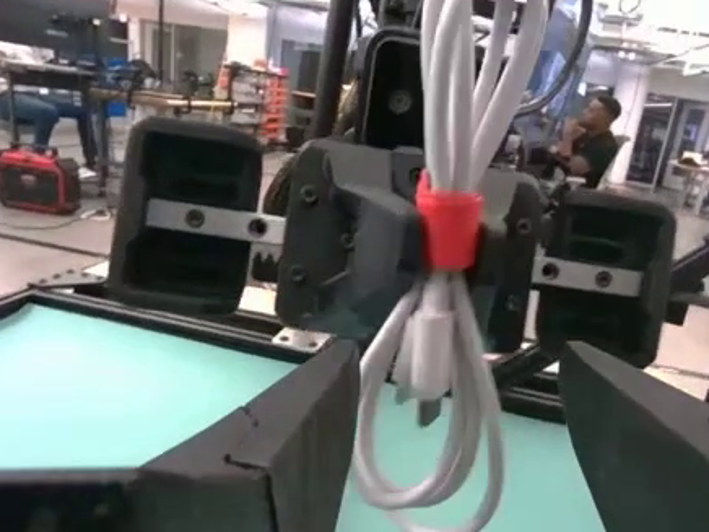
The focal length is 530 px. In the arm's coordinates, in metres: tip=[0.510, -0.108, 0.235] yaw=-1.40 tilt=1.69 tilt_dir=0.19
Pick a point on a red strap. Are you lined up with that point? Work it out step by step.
Red strap: pixel (451, 209)
Spot straight below the gripper: (431, 494)
Gap right in the image ≈ -0.008 m (measured in the arm's xy plane; from this camera angle, the point appears right of the landing spot)
Gap up in the image ≈ 0.007 m
Image right, in the arm's axes = (cos(yaw), sin(yaw)) = (cos(-1.40), sin(-1.40)) = (0.170, -0.985)
Image up, in the arm's axes = (-sin(yaw), cos(yaw)) = (0.985, 0.170)
Move = gap right * image right + gap up * image up = -0.008 * (0.170, -0.985) + 0.007 * (0.985, 0.170) = (0.006, 0.009) m
New position = tip + move = (0.510, -0.108) + (0.006, 0.009) = (0.516, -0.099) m
Length of the move = sqrt(0.006^2 + 0.009^2) = 0.011 m
Lined up (within 0.02 m)? 0.011 < 0.02, so yes
